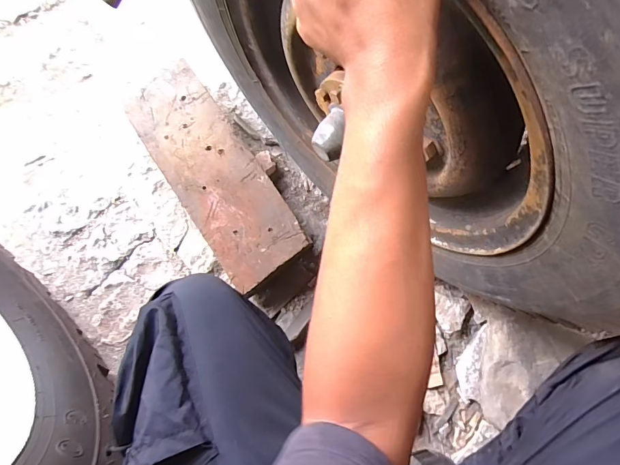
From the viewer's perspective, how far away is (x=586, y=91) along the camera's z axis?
8.46 inches

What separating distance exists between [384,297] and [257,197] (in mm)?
491

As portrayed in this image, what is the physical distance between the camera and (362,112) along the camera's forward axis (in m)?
0.229

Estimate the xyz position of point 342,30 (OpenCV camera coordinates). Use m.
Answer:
(0.019, -0.118, 0.230)

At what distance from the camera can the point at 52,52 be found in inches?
35.45

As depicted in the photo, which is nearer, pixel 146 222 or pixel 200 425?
pixel 200 425

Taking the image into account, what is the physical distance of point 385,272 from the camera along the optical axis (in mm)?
232

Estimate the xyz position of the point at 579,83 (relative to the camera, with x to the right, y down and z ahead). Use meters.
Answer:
(0.146, -0.081, 0.215)

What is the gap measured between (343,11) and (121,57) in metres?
0.865

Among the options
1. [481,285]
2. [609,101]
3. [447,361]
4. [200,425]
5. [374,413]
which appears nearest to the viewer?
[609,101]

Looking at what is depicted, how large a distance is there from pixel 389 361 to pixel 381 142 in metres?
0.128

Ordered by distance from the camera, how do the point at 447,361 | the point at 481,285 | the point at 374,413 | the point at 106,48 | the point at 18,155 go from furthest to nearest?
the point at 106,48
the point at 18,155
the point at 447,361
the point at 481,285
the point at 374,413

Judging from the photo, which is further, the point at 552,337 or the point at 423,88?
the point at 552,337

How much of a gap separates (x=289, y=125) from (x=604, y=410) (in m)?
0.554

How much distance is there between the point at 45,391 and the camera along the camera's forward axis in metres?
0.497

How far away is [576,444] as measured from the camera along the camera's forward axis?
416 mm

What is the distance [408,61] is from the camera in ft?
0.697

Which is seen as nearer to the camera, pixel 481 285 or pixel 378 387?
pixel 378 387

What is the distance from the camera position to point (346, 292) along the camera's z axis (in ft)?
0.782

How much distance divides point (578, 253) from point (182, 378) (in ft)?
1.226

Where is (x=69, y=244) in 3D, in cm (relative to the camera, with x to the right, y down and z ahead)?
(-47.3, 2.3, 76.9)

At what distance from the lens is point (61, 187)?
2.570ft

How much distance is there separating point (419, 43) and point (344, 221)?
10.6cm
